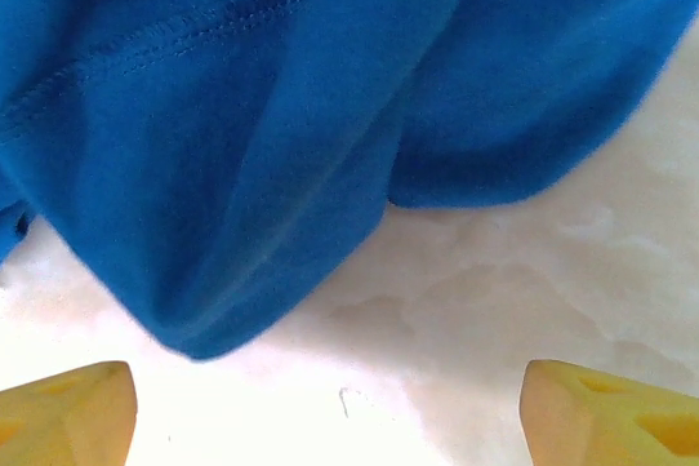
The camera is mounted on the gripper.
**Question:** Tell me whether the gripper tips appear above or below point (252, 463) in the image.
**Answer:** above

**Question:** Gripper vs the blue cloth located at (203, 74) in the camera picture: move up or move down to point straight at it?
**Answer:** up

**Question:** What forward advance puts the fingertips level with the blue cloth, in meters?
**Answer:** 0.031 metres

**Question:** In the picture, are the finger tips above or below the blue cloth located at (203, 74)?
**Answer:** below

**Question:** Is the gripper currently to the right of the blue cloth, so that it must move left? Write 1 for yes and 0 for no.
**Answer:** 1

